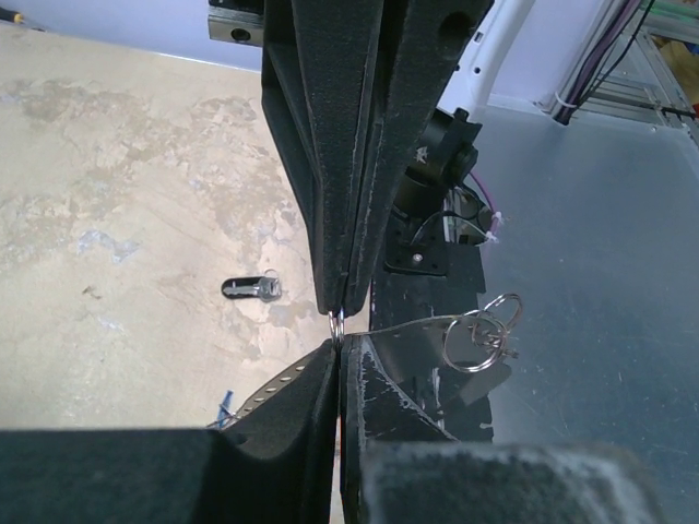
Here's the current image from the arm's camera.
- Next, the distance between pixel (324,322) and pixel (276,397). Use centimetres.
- ~35.8cm
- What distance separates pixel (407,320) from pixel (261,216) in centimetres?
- ~19.8cm
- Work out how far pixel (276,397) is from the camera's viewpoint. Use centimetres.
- ~9.8cm
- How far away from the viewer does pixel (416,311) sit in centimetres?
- ~47.4cm
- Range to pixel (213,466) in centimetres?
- ~3.8cm
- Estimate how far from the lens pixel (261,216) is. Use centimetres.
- ~52.5cm
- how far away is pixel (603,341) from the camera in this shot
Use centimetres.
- ~48.4cm
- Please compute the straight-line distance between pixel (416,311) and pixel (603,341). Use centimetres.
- ~20.6cm
